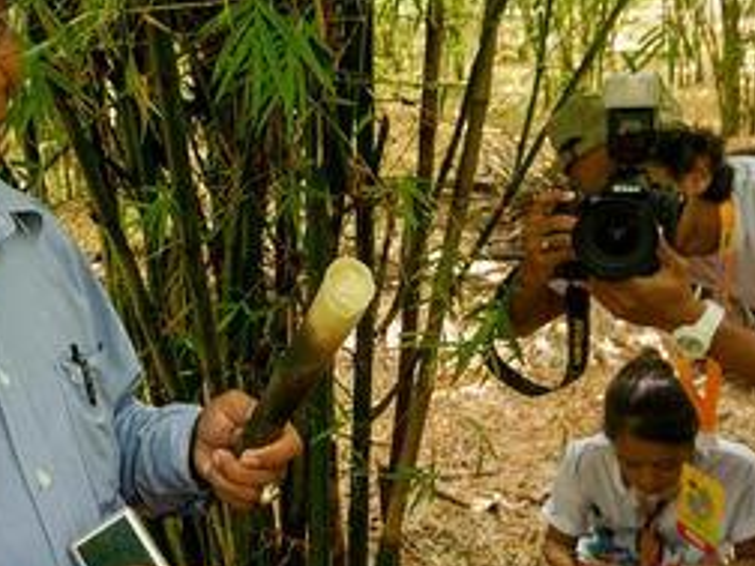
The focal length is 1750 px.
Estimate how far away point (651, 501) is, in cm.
216.1
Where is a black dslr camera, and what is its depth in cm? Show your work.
Location: (627, 190)
Endpoints: (615, 280), (639, 73)
Apparent span = sqrt((639 - 615)^2 + (280 - 73)^2) = 208 px
Actual span ≈ 19.9 cm
Distance = focal length * actual span / apparent span = 1750 * 19.9 / 208 = 167.4 cm
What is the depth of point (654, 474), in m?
2.109
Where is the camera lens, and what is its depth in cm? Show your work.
Location: (615, 238)
Endpoints: (591, 199), (642, 274)
Apparent span = sqrt((642 - 591)^2 + (274 - 199)^2) = 91 px
Actual span ≈ 8.7 cm
Distance = focal length * actual span / apparent span = 1750 * 8.7 / 91 = 167.3 cm
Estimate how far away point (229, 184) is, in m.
1.732
